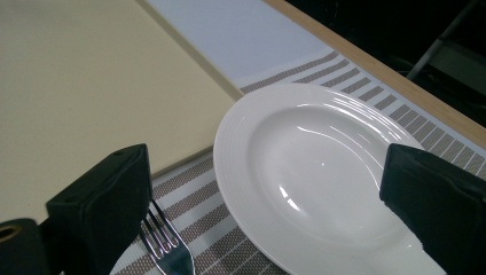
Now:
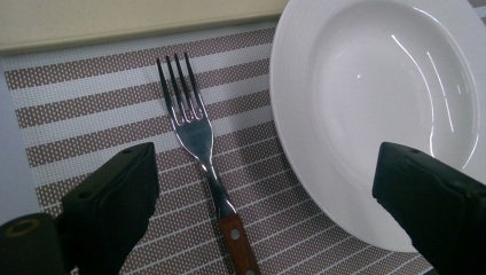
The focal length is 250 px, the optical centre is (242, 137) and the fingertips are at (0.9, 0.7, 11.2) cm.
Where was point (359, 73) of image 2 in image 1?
[295, 161]
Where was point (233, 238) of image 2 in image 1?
out of view
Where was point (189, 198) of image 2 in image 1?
out of view
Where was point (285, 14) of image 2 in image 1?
[216, 143]
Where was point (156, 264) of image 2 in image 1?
out of view
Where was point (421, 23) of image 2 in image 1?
[315, 112]
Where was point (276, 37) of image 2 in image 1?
[215, 161]
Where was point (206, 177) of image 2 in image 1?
out of view
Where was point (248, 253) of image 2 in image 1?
out of view
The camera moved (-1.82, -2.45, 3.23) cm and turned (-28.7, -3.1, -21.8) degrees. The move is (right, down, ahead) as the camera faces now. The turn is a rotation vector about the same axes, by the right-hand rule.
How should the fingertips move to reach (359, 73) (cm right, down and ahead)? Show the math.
In image 1: (295, 161)
Lens distortion: small
Corrected for the turn = (295, 161) rotated by (28.7, 3.1, 21.8) degrees = (324, 56)
Parallax in x = 324 - 359 = -35 px
Pixels from centre = 324 - 242 = 82 px
Depth = (focal length × move right - pixels from centre × move ahead) / parallax = (250 × (-1.82) - 82 × 3.23) / (-35) = (-455 - 264.86) / (-35) = -719.86 / (-35) = 20.6 cm
Right of the camera = (x - centre x) × depth / focal length = (359 - 242) × 20.6 / 250 = 9.6 cm
Down from the camera = (y - centre y) × depth / focal length = (73 - 137) × 20.6 / 250 = -5.3 cm
Offset = (right, down, depth) - fingertips = (9.6, -5.3, 20.6) - (0.9, 0.7, 11.2) = (8.7, -6.0, 9.4) cm
Is that point where the fingertips would close? no
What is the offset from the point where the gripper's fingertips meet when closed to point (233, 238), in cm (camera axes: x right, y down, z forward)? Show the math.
In image 1: out of view, so can't triangulate
Depth by eye ≈ 15.3 cm
Right of the camera = (x - centre x) × depth / focal length = (233 - 242) × 15.3 / 250 = -0.6 cm
Down from the camera = (y - centre y) × depth / focal length = (238 - 137) × 15.3 / 250 = 6.2 cm
Offset = (right, down, depth) - fingertips = (-0.6, 6.2, 15.3) - (0.9, 0.7, 11.2) = (-1.5, 5.5, 4.1) cm
Is that point where the fingertips would close? no
